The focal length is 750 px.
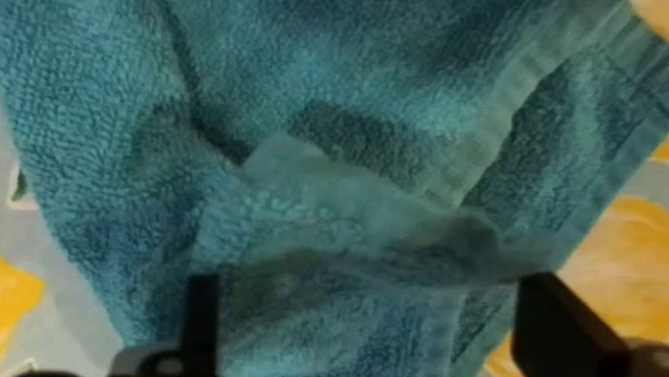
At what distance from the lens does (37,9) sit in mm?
181

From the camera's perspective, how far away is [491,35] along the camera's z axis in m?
0.218

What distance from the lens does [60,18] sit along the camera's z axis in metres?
0.183

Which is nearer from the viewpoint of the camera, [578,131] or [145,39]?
[145,39]

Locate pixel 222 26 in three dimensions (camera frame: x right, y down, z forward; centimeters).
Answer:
(-3.1, -4.5, 20.5)

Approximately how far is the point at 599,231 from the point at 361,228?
3.92 inches

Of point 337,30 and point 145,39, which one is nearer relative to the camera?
point 145,39

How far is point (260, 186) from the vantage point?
17.5 cm

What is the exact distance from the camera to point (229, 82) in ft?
0.682

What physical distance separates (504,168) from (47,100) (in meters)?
0.133

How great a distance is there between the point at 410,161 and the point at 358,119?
0.065 ft

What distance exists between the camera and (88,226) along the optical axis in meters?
0.188

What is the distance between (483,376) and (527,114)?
0.275 feet

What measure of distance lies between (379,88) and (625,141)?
0.079 meters

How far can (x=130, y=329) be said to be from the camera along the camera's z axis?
0.191 m

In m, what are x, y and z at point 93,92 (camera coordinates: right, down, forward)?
(-0.061, -0.024, 0.185)

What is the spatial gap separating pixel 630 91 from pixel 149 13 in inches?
5.65

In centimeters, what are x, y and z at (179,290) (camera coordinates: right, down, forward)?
(-3.9, 2.6, 18.4)

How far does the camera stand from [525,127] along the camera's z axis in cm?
23.1

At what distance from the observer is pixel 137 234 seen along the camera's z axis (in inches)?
7.37
